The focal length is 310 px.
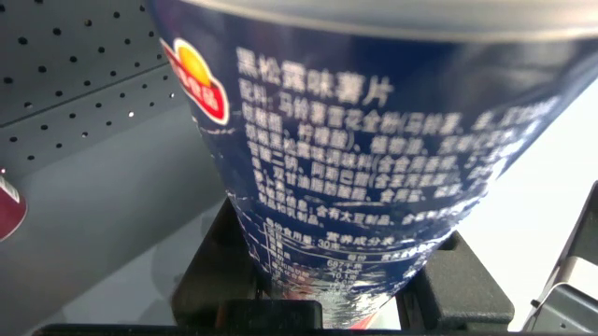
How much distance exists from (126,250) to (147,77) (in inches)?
7.20

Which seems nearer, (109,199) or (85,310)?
(85,310)

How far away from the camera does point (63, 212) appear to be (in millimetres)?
262

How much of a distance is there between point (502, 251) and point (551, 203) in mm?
151

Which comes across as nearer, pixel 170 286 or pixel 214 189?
pixel 170 286

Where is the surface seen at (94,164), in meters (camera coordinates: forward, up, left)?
(0.297, 0.006, 0.200)

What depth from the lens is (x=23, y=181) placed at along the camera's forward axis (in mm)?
276

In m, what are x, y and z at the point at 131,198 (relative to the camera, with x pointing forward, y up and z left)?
(0.278, -0.025, 0.154)

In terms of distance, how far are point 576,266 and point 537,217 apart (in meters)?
0.09

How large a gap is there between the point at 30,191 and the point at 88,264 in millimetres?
99

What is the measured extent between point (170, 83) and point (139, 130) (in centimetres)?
6.3

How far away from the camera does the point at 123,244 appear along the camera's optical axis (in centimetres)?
25.1

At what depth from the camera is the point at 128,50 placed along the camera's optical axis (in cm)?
29.7

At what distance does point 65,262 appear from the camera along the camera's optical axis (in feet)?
0.78

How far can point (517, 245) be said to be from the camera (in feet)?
1.48

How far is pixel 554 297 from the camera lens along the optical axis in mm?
398

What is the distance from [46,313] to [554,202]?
67.5 centimetres

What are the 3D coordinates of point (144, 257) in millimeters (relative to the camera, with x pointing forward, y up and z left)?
(247, -70, 126)

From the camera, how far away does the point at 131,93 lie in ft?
1.05

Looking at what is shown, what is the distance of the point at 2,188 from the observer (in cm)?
24.0

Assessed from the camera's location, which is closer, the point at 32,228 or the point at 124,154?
the point at 32,228
